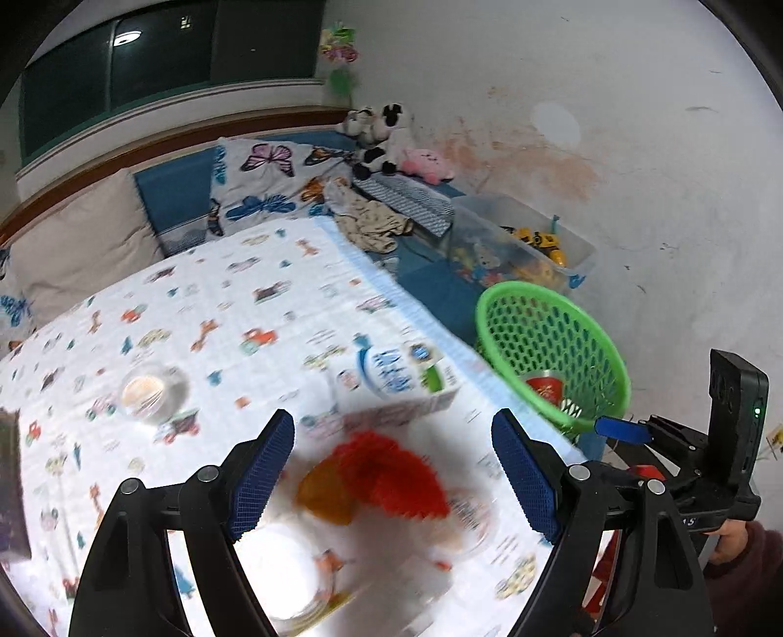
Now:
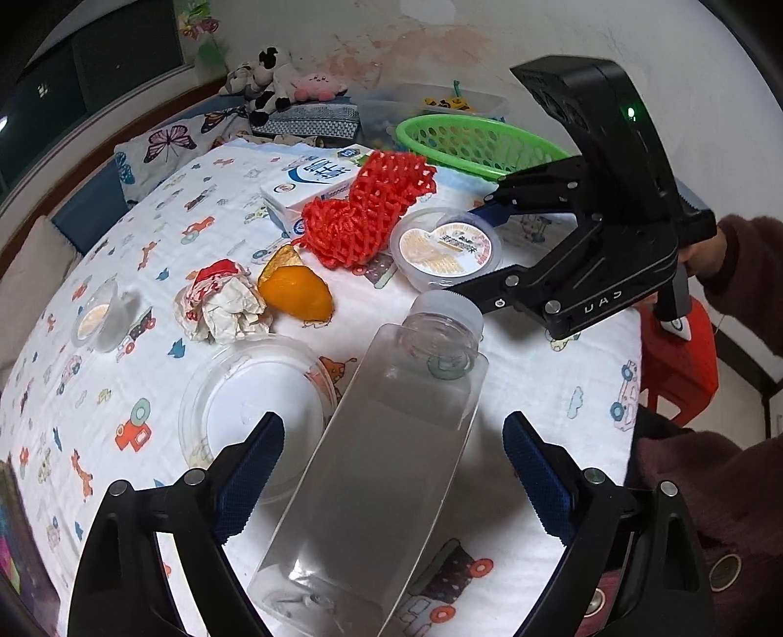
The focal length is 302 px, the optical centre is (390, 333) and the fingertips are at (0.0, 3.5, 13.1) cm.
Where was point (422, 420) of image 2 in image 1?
[381, 633]
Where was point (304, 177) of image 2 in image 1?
[370, 373]
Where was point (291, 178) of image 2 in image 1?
[358, 365]
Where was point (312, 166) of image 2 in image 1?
[382, 357]
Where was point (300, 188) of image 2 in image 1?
[362, 393]
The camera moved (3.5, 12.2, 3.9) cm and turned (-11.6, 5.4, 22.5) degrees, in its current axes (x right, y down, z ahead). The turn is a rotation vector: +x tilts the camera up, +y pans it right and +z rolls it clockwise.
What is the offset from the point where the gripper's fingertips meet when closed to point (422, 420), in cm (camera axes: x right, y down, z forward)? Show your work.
Match in image 1: (381, 633)
Lens distortion: too large to triangulate
Depth: about 12.1 cm
Right of the camera = (x - centre x) * depth / focal length = (422 - 390) * 12.1 / 302 = 1.3 cm
Down from the camera = (y - centre y) * depth / focal length = (420 - 333) * 12.1 / 302 = 3.5 cm
Offset = (right, down, depth) - fingertips = (1.3, 3.5, 12.1) - (0.0, 3.5, 13.1) = (1.3, 0.0, -1.0) cm
Would closing now pinch that exact spot? yes
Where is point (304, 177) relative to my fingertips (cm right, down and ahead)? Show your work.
Match in image 1: (370, 373)
Lens distortion: too large to triangulate
Depth: about 22.2 cm
Right of the camera: about -7.2 cm
Down from the camera: about -13.1 cm
Offset = (right, down, depth) - fingertips = (-7.2, -13.1, 22.2) - (0.0, 3.5, 13.1) = (-7.2, -16.6, 9.1) cm
Would closing now pinch that exact spot? no
